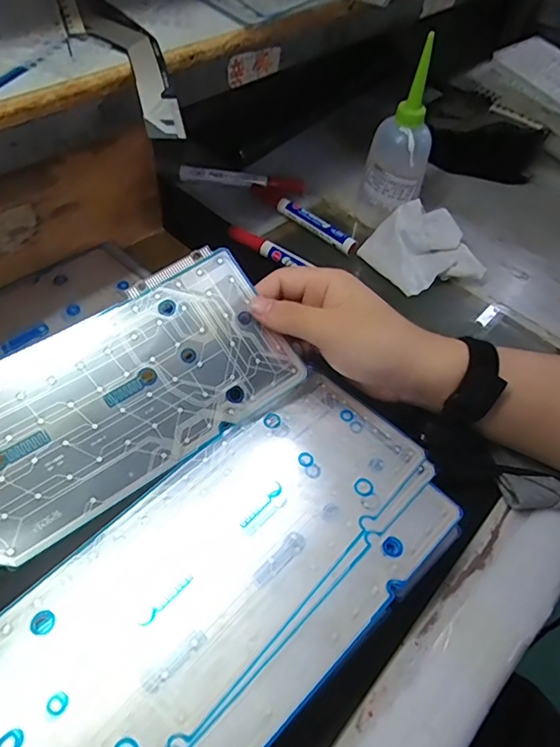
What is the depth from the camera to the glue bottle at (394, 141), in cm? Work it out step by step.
Edges: (432, 30), (375, 227)
Real size across the view ≈ 20.2 cm
Size in the image = √((432 − 375)² + (227 − 30)²) = 205 px
Focal length ≈ 500 px
Depth = focal length × real size ÷ size in the image = 500 × 20.2 ÷ 205 = 49.3 cm
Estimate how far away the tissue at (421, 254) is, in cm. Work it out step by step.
Edges: (399, 206), (479, 280)
Real size across the view ≈ 11.0 cm
Size in the image = √((479 − 399)² + (280 − 206)²) = 109 px
Depth = focal length × real size ÷ size in the image = 500 × 11.0 ÷ 109 = 50.5 cm
